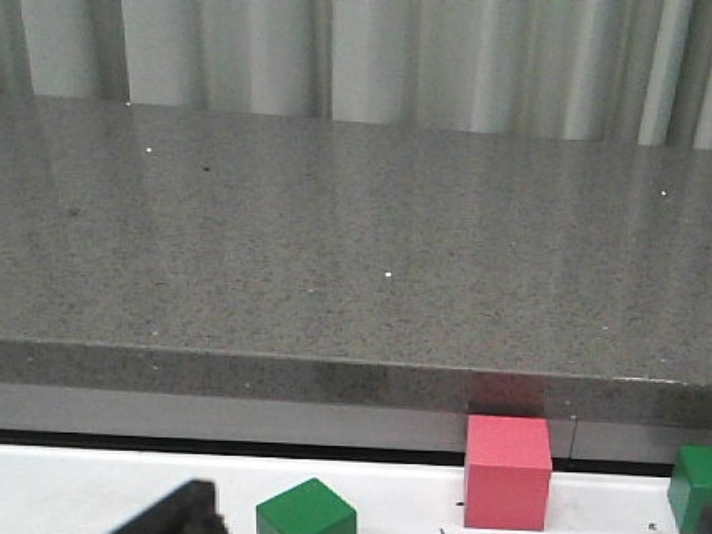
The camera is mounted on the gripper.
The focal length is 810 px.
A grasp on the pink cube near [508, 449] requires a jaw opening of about 0.060 m.
